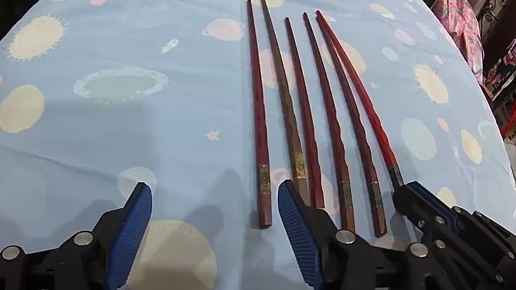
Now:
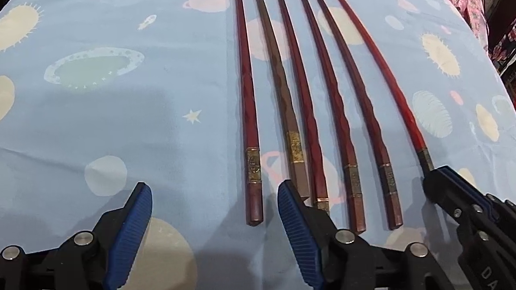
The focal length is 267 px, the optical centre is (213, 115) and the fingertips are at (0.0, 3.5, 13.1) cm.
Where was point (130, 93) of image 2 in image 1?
[157, 112]
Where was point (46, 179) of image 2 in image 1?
[79, 185]
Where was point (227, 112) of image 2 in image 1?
[242, 133]
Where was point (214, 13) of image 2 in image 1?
[230, 41]
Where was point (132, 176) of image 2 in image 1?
[161, 185]
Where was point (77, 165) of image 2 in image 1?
[110, 174]
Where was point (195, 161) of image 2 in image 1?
[215, 175]
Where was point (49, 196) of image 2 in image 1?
[83, 201]
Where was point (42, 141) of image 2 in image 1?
[74, 150]
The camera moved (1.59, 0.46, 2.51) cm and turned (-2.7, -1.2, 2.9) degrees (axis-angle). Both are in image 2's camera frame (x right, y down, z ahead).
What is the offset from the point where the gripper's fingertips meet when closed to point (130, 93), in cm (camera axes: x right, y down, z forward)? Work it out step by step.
In image 1: (157, 112)
Lens distortion: too large to triangulate
Depth by eye ~ 16.0 cm
Right of the camera ~ -5.2 cm
Down from the camera ~ -1.4 cm
From the fingertips = (right, down, depth) - fingertips = (-5.2, -1.4, 16.0) - (0.0, 3.5, 13.1) = (-5.2, -4.9, 2.9) cm
Would closing now pinch that exact spot? no
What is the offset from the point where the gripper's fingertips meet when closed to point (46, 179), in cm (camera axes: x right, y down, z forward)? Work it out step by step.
In image 1: (79, 185)
Lens distortion: too large to triangulate
Depth by eye ~ 12.6 cm
Right of the camera ~ -9.4 cm
Down from the camera ~ 3.6 cm
From the fingertips = (right, down, depth) - fingertips = (-9.4, 3.6, 12.6) - (0.0, 3.5, 13.1) = (-9.4, 0.1, -0.5) cm
Would closing now pinch that exact spot? no
